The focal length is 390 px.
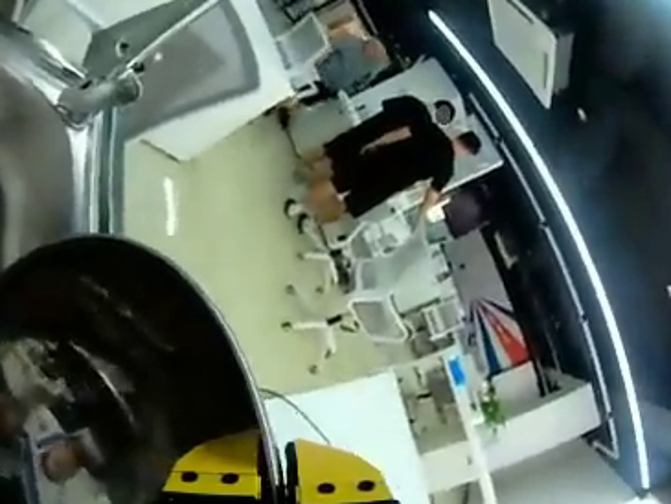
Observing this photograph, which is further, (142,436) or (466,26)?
(466,26)

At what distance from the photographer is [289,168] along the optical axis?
369.3cm

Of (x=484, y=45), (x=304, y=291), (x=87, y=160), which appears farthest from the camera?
(x=484, y=45)

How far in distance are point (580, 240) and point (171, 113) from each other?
384.9cm

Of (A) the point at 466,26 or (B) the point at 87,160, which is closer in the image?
(B) the point at 87,160

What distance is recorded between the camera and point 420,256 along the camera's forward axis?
222.7 cm

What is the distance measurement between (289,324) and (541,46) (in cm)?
273.3

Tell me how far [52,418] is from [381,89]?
5056 millimetres

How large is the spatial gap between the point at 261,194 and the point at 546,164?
2.83 m

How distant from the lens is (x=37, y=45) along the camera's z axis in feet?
0.99

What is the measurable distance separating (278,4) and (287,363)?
521.2 centimetres

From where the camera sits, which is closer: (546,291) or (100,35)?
(100,35)

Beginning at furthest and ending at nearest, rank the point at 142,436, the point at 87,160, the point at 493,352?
the point at 493,352, the point at 87,160, the point at 142,436

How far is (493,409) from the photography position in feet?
11.97

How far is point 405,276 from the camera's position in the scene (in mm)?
2198

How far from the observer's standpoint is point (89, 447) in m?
0.14

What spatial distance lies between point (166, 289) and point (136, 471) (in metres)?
0.09

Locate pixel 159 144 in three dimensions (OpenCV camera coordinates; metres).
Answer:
(-0.888, -0.554, 1.782)

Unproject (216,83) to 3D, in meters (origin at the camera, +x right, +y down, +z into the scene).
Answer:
(-0.228, -0.333, 0.689)

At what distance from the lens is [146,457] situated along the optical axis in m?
0.14

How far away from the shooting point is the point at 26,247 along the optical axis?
12.90 inches

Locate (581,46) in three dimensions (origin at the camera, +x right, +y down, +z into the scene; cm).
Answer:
(178.2, -140.0, 204.6)

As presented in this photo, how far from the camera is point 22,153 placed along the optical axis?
0.33 m
